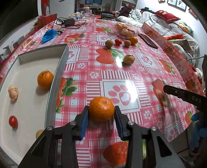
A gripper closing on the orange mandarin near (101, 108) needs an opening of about 0.035 m.
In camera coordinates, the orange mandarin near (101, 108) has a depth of 0.098 m.
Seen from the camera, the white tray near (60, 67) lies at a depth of 0.142 m.
